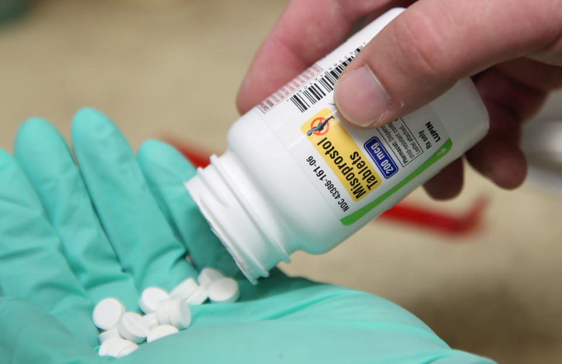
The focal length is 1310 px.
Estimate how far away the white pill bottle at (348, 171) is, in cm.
32.2
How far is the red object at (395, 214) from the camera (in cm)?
42.7
